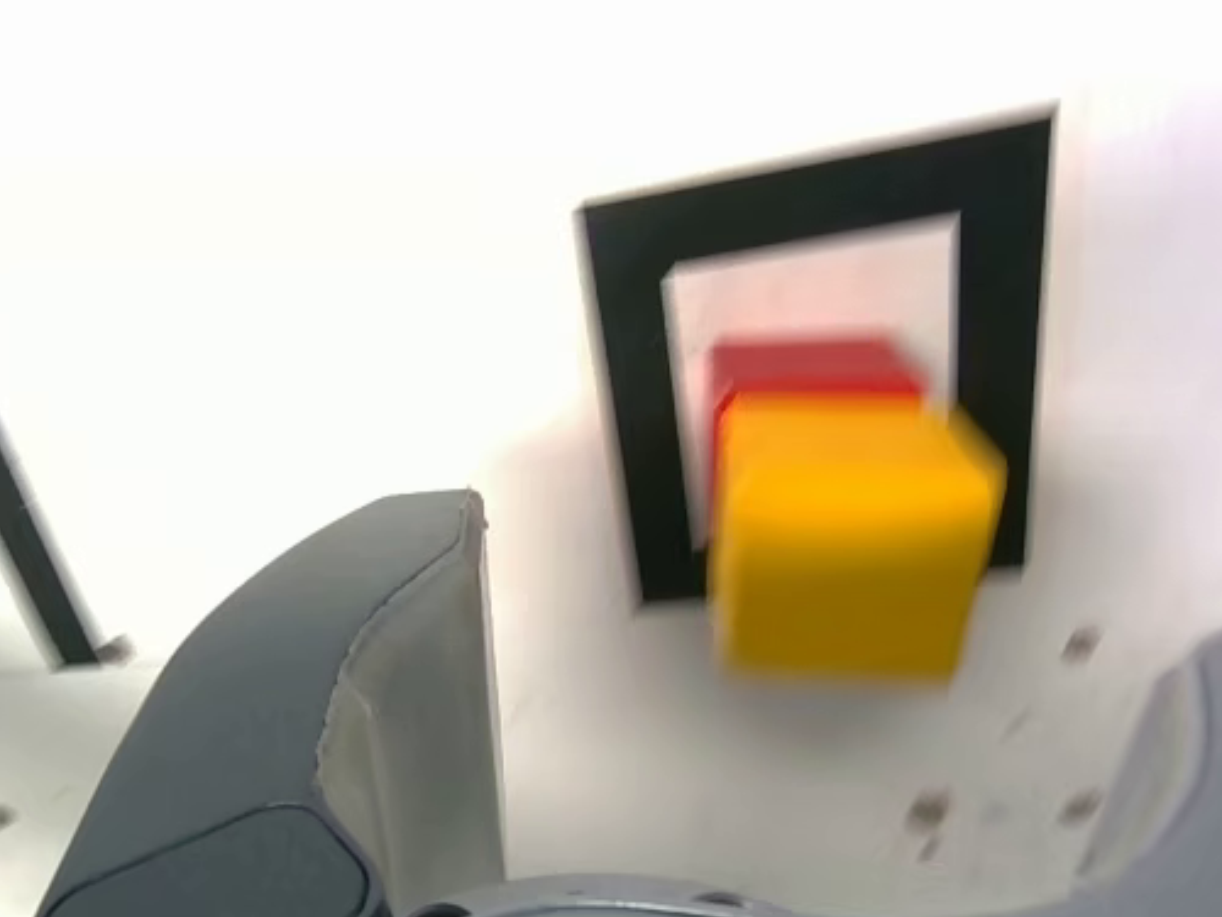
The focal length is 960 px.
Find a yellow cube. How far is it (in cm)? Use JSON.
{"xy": [856, 514], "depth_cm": 15.5}
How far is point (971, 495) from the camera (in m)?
0.15
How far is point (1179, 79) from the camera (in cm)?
18.3
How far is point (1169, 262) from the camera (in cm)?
19.8
